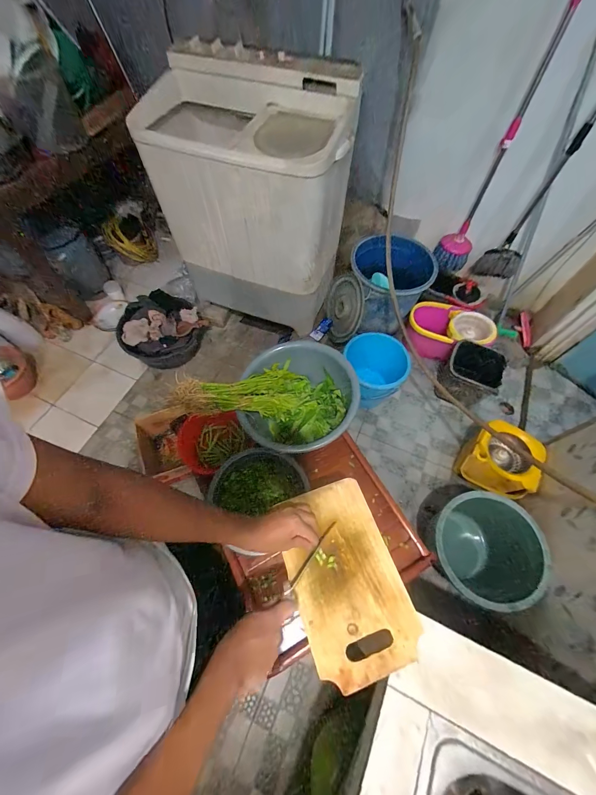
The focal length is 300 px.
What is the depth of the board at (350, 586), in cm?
52.8
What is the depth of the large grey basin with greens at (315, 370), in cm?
79.8
